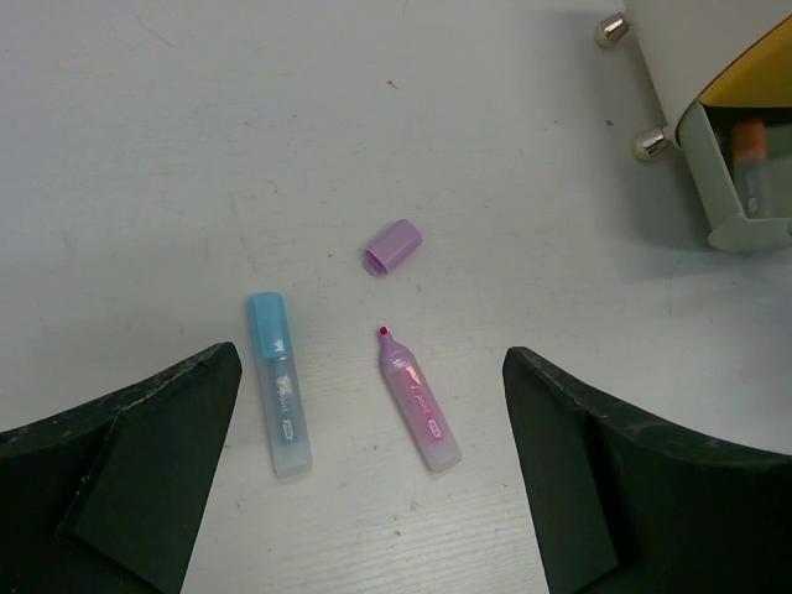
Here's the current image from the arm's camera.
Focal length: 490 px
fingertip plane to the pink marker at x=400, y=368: 9 cm.
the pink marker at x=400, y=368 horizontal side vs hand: Right.
